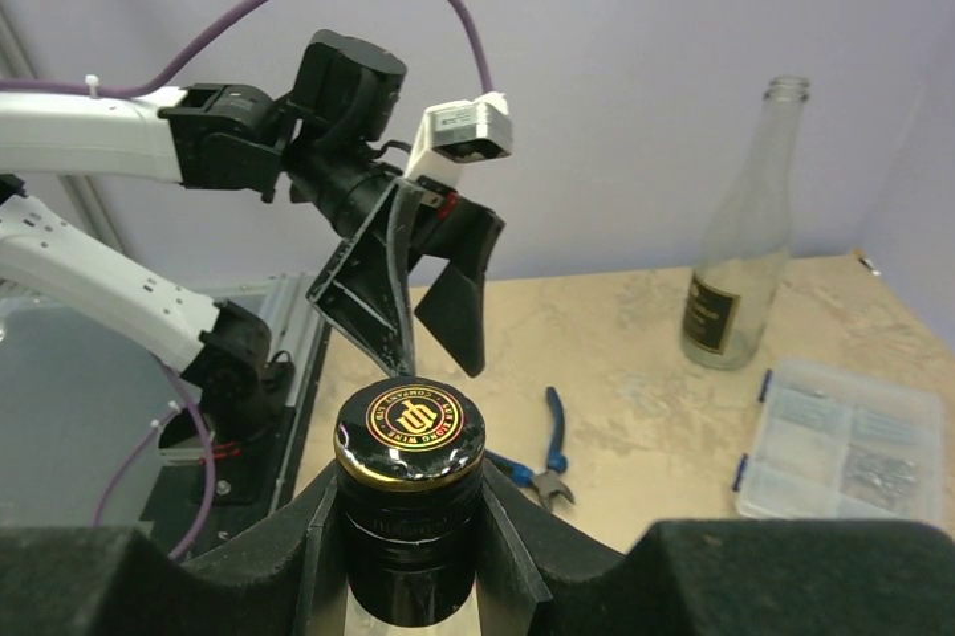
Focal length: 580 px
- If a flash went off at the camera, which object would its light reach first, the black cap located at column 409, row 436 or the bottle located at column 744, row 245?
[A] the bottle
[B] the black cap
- [B] the black cap
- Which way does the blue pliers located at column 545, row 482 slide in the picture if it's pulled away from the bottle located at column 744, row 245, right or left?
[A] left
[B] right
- [A] left
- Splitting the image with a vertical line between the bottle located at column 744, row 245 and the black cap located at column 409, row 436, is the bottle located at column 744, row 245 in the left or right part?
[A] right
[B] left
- [A] right
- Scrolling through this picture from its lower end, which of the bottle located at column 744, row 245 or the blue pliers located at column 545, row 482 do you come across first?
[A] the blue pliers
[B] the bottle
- [A] the blue pliers
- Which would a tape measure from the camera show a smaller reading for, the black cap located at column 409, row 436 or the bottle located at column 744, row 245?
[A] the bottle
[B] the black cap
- [B] the black cap
